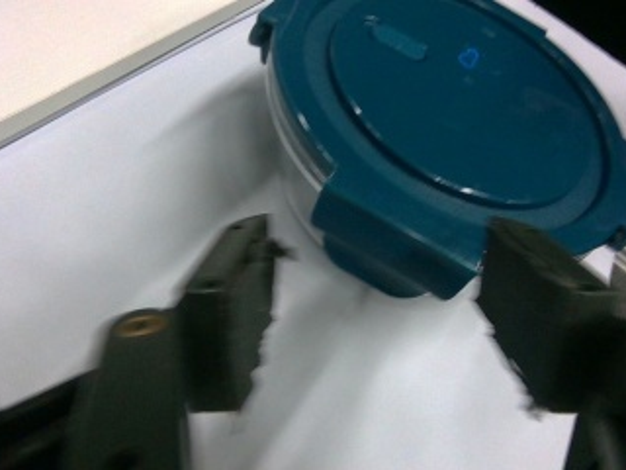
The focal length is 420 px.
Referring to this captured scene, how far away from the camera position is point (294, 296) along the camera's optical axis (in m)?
0.171

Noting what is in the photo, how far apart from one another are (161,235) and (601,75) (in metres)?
0.345

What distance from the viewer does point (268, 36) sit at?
0.493 feet

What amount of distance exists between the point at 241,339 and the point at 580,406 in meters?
0.062

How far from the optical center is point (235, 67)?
0.739 feet

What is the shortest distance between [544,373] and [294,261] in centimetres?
11.8

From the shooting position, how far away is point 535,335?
0.244ft

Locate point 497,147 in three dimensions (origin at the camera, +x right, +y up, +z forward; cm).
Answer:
(5.9, 2.8, 13.1)

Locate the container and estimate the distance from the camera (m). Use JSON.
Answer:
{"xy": [452, 126], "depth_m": 0.129}

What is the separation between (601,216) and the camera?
0.132 m

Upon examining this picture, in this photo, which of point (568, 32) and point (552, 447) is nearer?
point (552, 447)

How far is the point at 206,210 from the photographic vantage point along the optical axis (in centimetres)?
18.0

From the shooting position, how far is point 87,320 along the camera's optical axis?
0.489 feet

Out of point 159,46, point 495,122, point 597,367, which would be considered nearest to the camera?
point 597,367

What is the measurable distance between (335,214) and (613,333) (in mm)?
63

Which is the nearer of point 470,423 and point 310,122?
point 310,122

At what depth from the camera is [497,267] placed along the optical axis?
86 millimetres

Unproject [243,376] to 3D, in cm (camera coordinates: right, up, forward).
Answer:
(-1.3, -2.7, 8.2)
